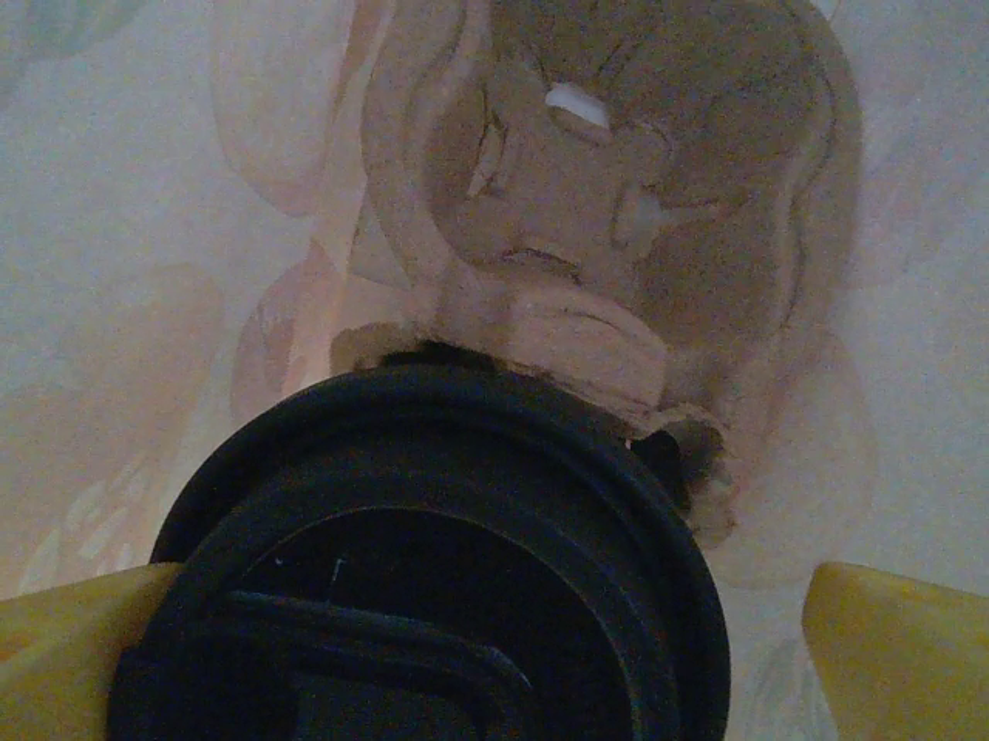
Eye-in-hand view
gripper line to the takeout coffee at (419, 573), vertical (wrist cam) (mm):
up 10
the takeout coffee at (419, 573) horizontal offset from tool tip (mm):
left 12
